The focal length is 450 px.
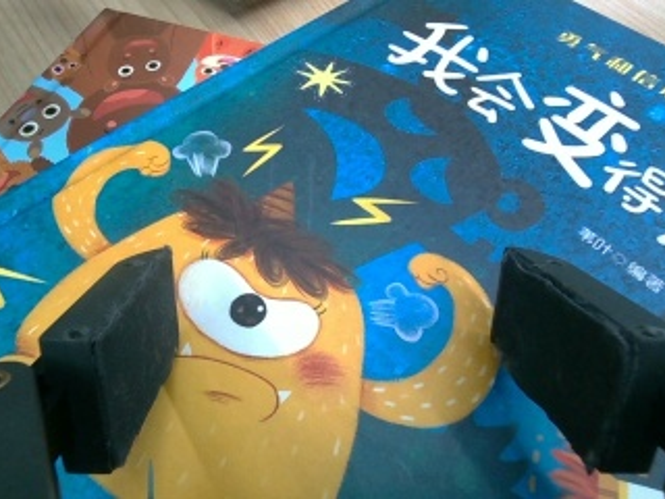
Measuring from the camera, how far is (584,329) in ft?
0.23

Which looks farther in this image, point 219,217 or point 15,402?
point 219,217

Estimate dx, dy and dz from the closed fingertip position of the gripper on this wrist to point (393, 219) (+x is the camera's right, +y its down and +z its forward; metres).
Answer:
(0.016, -0.014, 0.009)

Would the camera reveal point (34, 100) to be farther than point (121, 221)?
Yes

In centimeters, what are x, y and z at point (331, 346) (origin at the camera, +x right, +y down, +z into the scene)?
(0.0, 2.2, 10.3)

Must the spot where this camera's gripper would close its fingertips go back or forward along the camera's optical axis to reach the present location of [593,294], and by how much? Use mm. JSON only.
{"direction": "back", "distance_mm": 39}

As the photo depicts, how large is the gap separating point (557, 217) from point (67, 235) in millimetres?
130

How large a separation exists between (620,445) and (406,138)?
0.10 meters

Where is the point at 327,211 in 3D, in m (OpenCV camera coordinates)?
(-0.002, -0.010, 0.121)

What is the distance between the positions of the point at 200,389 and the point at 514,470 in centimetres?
6.7

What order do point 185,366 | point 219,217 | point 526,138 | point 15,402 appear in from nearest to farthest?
1. point 15,402
2. point 185,366
3. point 219,217
4. point 526,138

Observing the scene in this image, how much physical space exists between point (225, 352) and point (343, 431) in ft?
0.10

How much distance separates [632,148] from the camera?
0.455ft

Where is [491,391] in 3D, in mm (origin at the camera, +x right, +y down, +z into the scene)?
(34, 31, 101)

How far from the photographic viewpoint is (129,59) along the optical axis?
15.9cm

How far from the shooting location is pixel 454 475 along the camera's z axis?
9.2 cm

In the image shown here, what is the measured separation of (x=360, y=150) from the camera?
0.13 m

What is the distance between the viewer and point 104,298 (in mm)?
69

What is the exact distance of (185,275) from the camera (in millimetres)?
110

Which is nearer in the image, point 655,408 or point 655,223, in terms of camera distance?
point 655,408

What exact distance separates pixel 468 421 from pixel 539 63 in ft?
0.40

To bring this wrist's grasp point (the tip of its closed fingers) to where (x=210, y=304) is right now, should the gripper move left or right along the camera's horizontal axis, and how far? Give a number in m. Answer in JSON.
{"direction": "left", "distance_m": 0.029}

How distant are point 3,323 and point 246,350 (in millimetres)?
58

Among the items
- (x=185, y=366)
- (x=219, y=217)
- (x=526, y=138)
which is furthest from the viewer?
(x=526, y=138)

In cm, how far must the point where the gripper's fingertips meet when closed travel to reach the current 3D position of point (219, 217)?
3.4

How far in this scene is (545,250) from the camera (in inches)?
4.70

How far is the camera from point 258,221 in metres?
0.12
